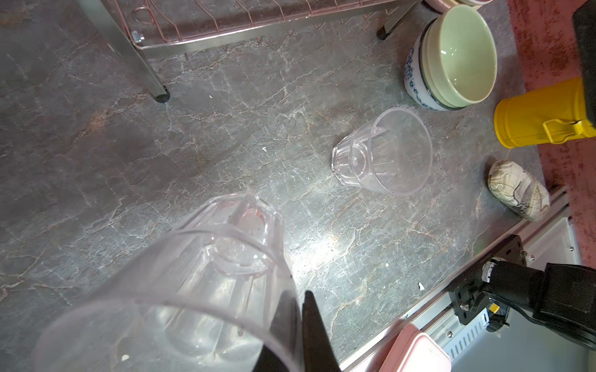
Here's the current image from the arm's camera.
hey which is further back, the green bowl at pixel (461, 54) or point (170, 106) The green bowl at pixel (461, 54)
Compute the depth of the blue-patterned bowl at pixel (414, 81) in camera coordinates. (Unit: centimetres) 28.3cm
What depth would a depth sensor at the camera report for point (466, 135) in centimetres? 37.8cm
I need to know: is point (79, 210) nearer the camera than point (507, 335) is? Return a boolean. True
